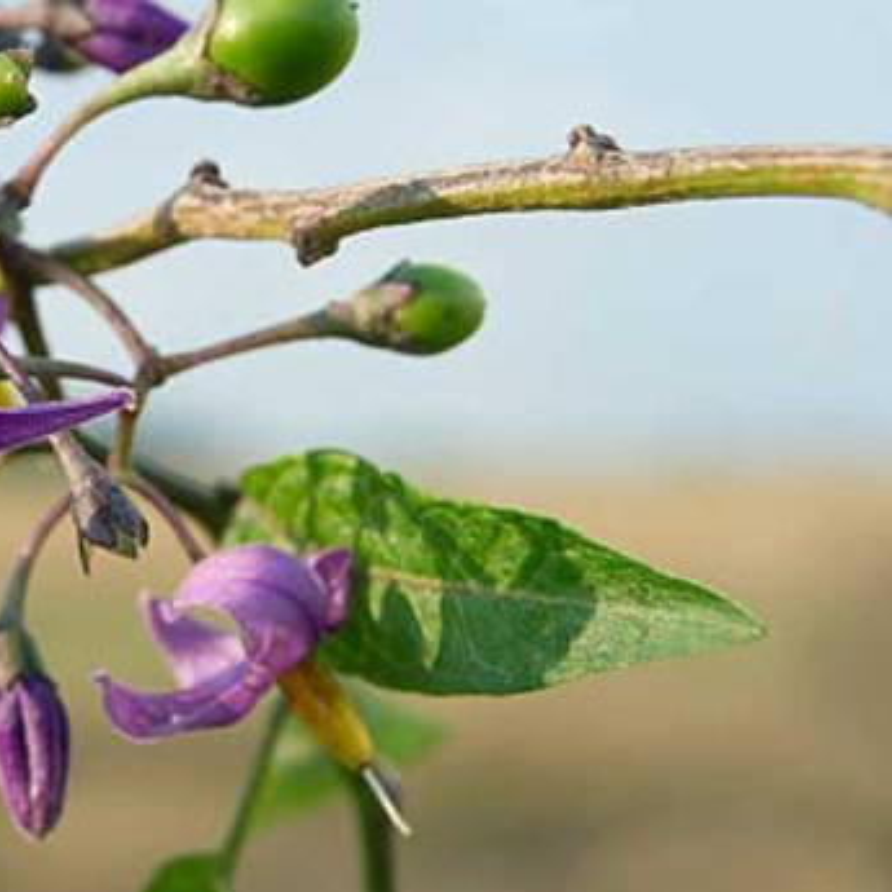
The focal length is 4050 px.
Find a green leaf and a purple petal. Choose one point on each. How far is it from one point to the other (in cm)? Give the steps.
Green leaf: at (477, 585), depth ~ 14.6 cm
Purple petal: at (6, 430), depth ~ 13.7 cm
Difference across the image ~ 1.8 cm
Depth difference = 14.6 - 13.7 = 0.9 cm
Straight-line distance = sqrt(difference across the image**2 + depth difference**2) = sqrt(1.8**2 + 0.9**2) = 2.0 cm
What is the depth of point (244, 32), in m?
0.14
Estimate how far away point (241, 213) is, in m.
0.14
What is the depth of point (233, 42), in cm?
14.5
